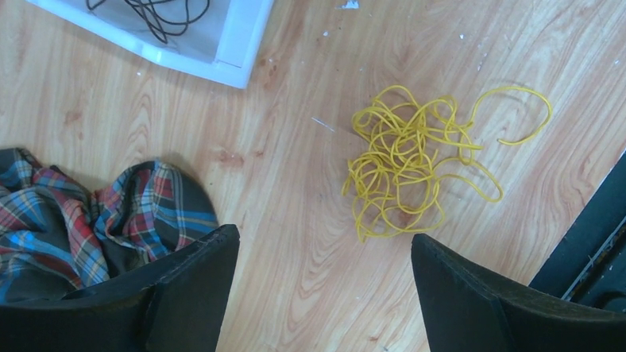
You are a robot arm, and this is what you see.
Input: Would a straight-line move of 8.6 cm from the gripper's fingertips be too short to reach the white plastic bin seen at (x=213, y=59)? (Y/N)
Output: Y
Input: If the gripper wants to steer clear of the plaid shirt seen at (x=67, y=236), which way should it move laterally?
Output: Right
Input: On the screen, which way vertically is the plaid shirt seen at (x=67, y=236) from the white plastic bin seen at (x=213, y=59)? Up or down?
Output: Down
